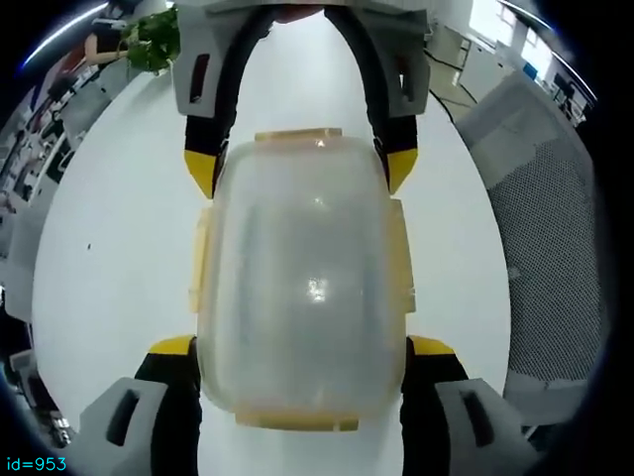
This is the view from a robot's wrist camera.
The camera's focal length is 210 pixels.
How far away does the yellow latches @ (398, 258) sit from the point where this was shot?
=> 5.2 in.
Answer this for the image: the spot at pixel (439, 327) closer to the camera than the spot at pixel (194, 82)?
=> No.
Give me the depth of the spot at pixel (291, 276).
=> 5.5 in.
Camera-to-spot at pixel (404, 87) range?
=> 2.9 in.
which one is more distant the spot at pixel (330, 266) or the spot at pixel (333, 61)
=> The spot at pixel (333, 61).
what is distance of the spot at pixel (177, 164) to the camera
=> 9.0 in.
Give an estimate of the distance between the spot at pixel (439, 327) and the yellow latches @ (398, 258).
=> 3.3 in.
